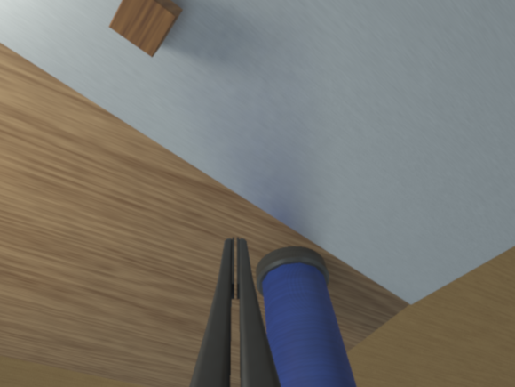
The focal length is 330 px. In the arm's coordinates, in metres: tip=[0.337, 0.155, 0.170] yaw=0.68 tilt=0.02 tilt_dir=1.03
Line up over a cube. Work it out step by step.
Cube: pixel (145, 16)
Going straight down, the gripper lands at: (231, 74)
Offset right in the picture ≈ -0.058 m
Offset up in the picture ≈ 0.049 m
Picture right, in the arm's axes = (cos(yaw), sin(yaw)) = (cos(0.68), sin(0.68)) = (0.778, 0.629)
Picture up, in the arm's axes = (-sin(yaw), cos(yaw)) = (-0.629, 0.778)
Move = offset right × picture right + offset up × picture up = -0.058 × (0.778, 0.629) + 0.049 × (-0.629, 0.778) = (-0.076, 0.002) m
Target = tip + move = (0.337, 0.155) + (-0.076, 0.002) = (0.261, 0.157) m
Length of the move = √((-0.076)² + 0.002²) = 0.076 m
Lined up before the move (within 0.02 m)? 0.076 ≥ 0.02, so no
